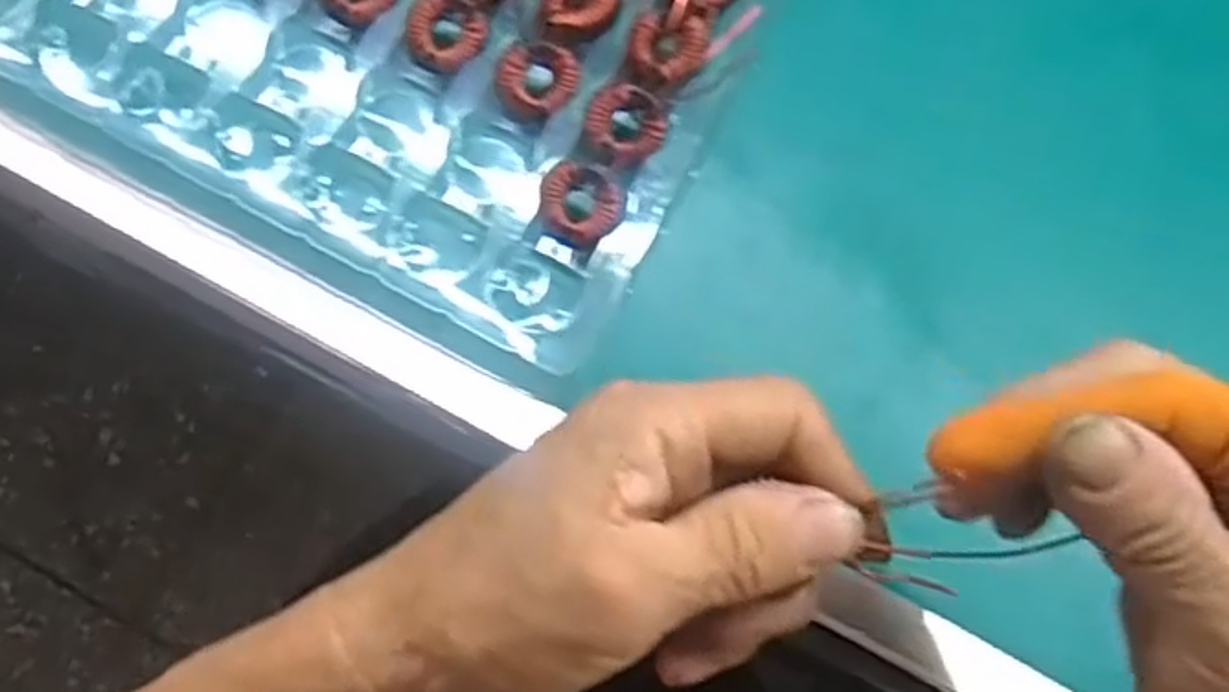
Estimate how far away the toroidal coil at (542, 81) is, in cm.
34.5
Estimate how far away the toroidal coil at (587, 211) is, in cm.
33.2
